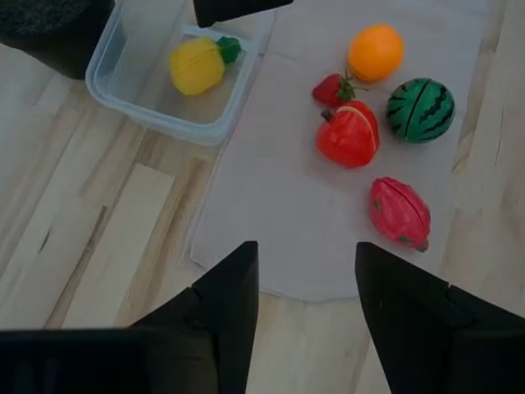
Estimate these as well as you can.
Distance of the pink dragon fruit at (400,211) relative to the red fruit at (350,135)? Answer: 8.3 cm
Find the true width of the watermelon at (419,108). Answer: 6.0 cm
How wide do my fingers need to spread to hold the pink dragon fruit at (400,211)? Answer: 5.8 cm
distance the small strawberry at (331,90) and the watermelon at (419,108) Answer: 8.6 cm
